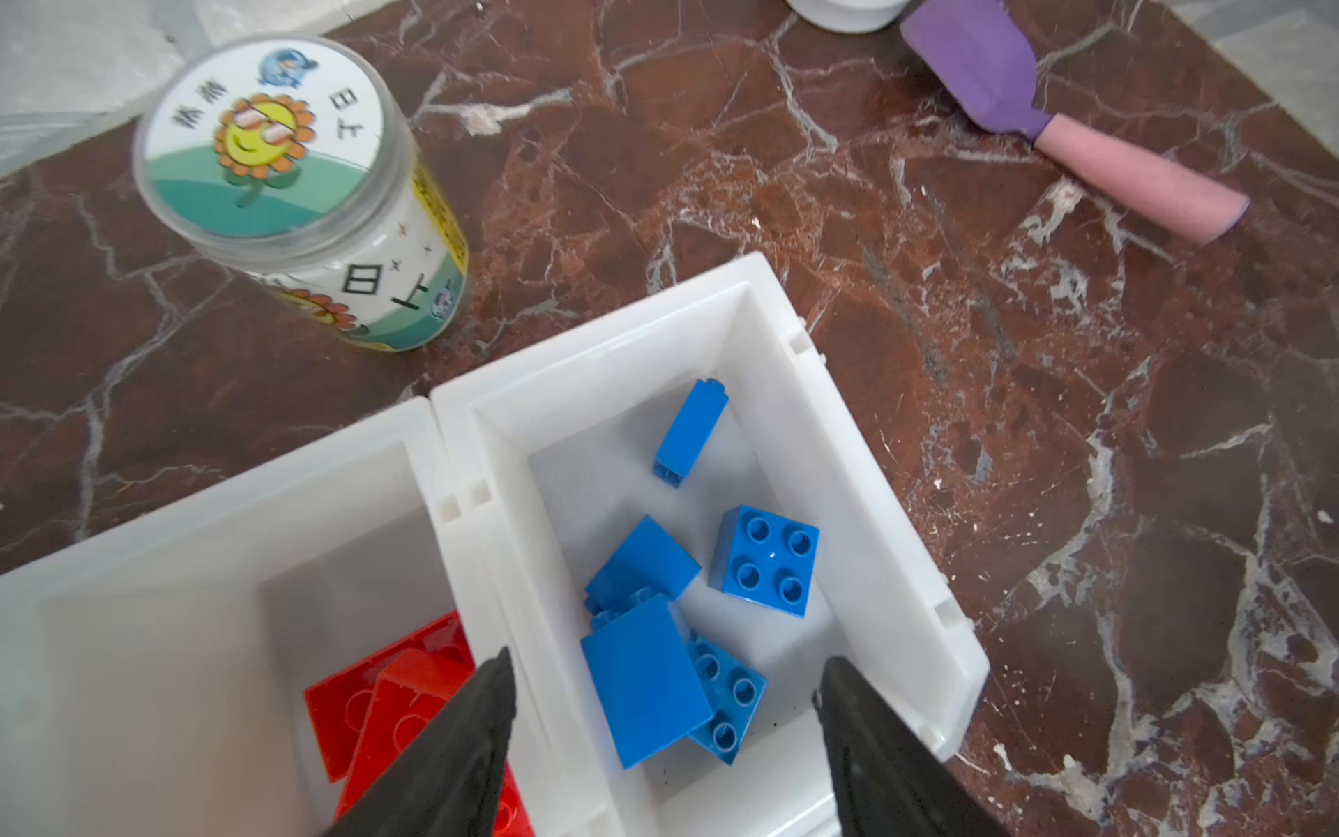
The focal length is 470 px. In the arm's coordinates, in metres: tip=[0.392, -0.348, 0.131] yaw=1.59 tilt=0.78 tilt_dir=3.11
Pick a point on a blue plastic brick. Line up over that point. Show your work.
Blue plastic brick: pixel (764, 545)
Where the gripper would land: (656, 641)
Gap right in the picture ≈ 0.041 m
Gap up in the picture ≈ 0.030 m
Picture right, in the arm's axes = (cos(yaw), sin(yaw)) = (cos(1.59), sin(1.59)) = (-0.019, 1.000)
Picture up, in the arm's axes = (-sin(yaw), cos(yaw)) = (-1.000, -0.019)
Move = gap right * picture right + gap up * picture up = 0.041 * (-0.019, 1.000) + 0.030 * (-1.000, -0.019) = (-0.031, 0.040) m
Target = tip + move = (0.392, -0.348) + (-0.031, 0.040) = (0.361, -0.308) m
Length of the move = sqrt((-0.031)^2 + 0.040^2) = 0.051 m
Lined up already (within 0.02 m)? 0.051 >= 0.02, so no
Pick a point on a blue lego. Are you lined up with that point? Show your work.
Blue lego: pixel (736, 687)
Where the gripper would land: (656, 641)
Gap right in the picture ≈ 0.032 m
Gap up in the picture ≈ -0.019 m
Picture right, in the arm's axes = (cos(yaw), sin(yaw)) = (cos(1.59), sin(1.59)) = (-0.019, 1.000)
Picture up, in the arm's axes = (-sin(yaw), cos(yaw)) = (-1.000, -0.019)
Move = gap right * picture right + gap up * picture up = 0.032 * (-0.019, 1.000) + (-0.019) * (-1.000, -0.019) = (0.018, 0.032) m
Target = tip + move = (0.392, -0.348) + (0.018, 0.032) = (0.410, -0.316) m
Length of the move = sqrt(0.018^2 + 0.032^2) = 0.037 m
Lined up (within 0.02 m)? 0.037 >= 0.02, so no
